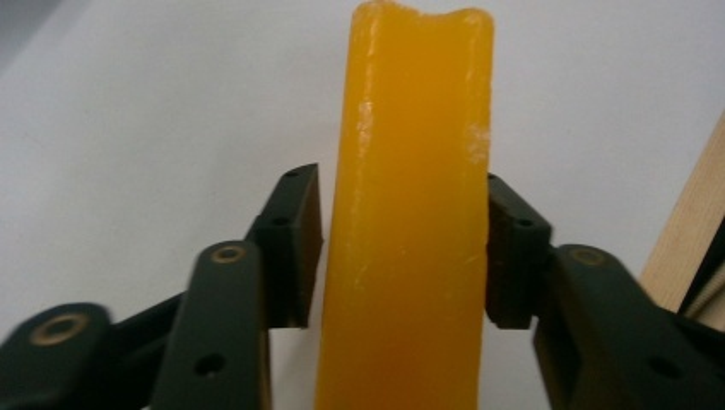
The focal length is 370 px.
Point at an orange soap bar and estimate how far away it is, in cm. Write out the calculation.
Pixel: (406, 263)
Edge pixels: (333, 204), (487, 216)
Size in the image = sqrt((487 - 333)^2 + (216 - 204)^2) = 154 px
True size ≈ 3.2 cm
Distance = focal length * true size / size in the image = 370 * 3.2 / 154 = 7.7 cm
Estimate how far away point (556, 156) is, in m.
0.144
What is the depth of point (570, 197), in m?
0.142
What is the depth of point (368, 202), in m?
0.077
